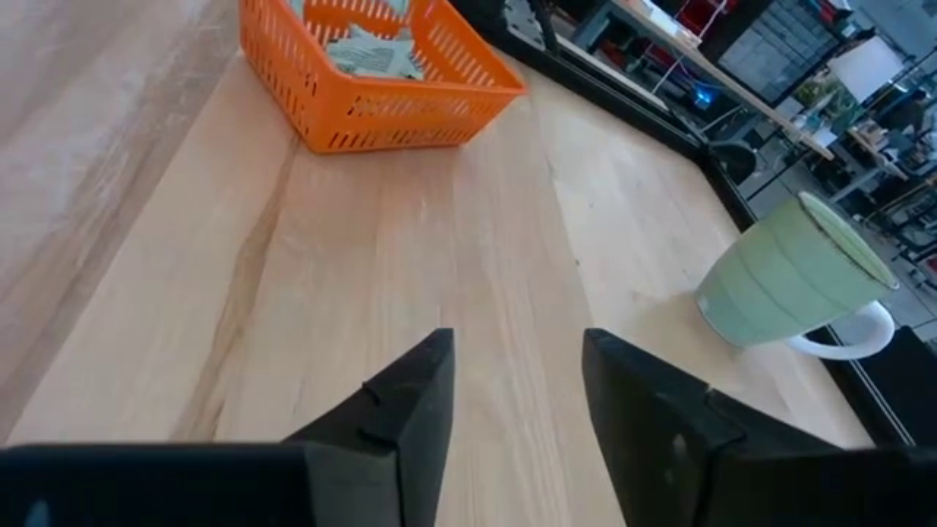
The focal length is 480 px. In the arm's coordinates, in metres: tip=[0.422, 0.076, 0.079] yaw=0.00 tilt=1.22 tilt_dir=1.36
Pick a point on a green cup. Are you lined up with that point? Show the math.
Green cup: pixel (801, 275)
Where the gripper would land if lowered straight down: (375, 484)
Offset right in the picture ≈ 0.243 m
Offset up in the picture ≈ 0.154 m
Picture right, in the arm's axes = (cos(yaw), sin(yaw)) = (cos(0.00), sin(0.00)) = (1.000, 0.000)
Picture up, in the arm's axes = (-sin(yaw), cos(yaw)) = (0.000, 1.000)
Move = offset right × picture right + offset up × picture up = 0.243 × (1.000, 0.000) + 0.154 × (0.000, 1.000) = (0.243, 0.154) m
Target = tip + move = (0.422, 0.076) + (0.243, 0.154) = (0.665, 0.230) m
Length of the move = √(0.243² + 0.154²) = 0.288 m
Lined up (within 0.02 m)? 0.288 ≥ 0.02, so no
